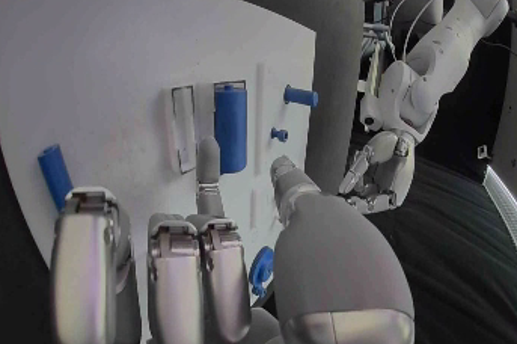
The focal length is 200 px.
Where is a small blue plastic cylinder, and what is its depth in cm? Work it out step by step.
Location: (231, 104)
Edges: (214, 129), (246, 129)
Size in pixels = 246 - 214 = 32 px
Physical size ≈ 2.7 cm
Distance = focal length × physical size / size in pixels = 200 × 2.7 / 32 = 16.9 cm
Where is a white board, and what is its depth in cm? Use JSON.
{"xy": [89, 67], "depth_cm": 9.0}
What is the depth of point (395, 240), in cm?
93.3
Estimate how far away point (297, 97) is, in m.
0.237
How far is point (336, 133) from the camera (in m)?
0.520
